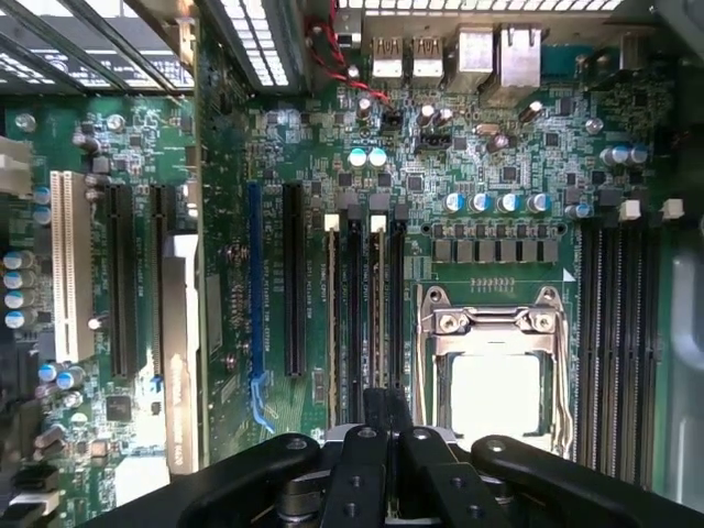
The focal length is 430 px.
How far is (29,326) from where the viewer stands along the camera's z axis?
203mm

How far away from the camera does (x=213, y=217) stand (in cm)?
14.6

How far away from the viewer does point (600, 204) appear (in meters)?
0.206

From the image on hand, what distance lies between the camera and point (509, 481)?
0.317 ft

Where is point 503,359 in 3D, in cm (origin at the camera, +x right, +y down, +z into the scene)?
(7.3, 4.3, 20.6)

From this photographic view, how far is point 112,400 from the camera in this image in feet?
0.683

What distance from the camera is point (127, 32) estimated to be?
146mm

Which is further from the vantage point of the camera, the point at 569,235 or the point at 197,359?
the point at 569,235

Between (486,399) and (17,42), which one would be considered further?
(486,399)

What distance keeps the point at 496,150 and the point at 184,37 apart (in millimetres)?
140

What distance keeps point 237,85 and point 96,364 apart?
147 mm

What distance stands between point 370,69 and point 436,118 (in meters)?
0.038

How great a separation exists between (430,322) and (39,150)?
7.97 inches

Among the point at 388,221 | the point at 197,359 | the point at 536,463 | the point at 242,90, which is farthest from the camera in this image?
the point at 388,221

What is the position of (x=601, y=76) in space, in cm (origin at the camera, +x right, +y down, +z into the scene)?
(11.5, -8.9, 19.7)

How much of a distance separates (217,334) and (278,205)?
0.079 metres

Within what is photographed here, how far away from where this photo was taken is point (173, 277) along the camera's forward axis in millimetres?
138

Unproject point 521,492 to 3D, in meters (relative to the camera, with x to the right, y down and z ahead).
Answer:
(0.038, 0.050, 0.096)

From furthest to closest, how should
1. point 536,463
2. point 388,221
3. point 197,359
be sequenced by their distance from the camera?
point 388,221, point 197,359, point 536,463

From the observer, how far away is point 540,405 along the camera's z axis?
0.686 ft

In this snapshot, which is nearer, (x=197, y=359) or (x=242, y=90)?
(x=197, y=359)

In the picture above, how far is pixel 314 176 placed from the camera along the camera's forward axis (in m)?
0.206

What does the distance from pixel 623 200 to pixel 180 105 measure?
0.715 ft
